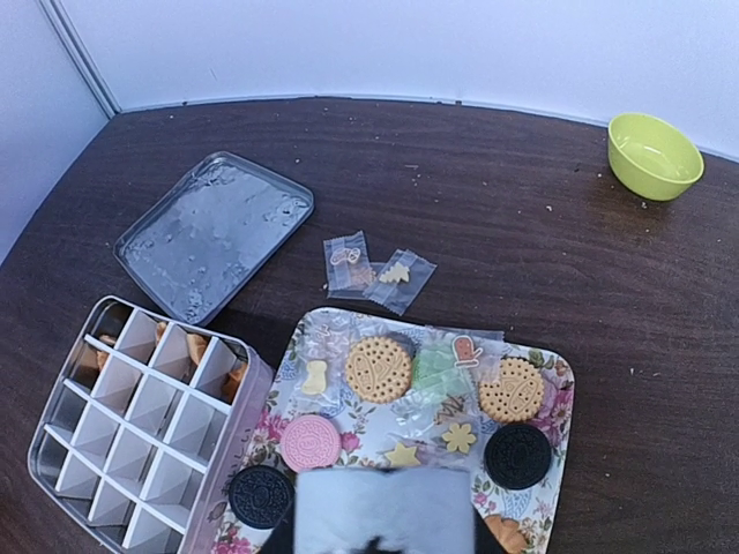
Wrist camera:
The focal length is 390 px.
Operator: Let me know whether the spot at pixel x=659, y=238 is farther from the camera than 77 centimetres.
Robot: No
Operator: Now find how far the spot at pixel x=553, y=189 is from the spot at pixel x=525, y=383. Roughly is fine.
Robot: 21 centimetres
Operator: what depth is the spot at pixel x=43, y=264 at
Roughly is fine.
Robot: 42 centimetres
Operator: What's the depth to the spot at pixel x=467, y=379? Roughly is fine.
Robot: 26 centimetres
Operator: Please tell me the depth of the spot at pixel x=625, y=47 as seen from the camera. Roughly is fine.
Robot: 34 centimetres
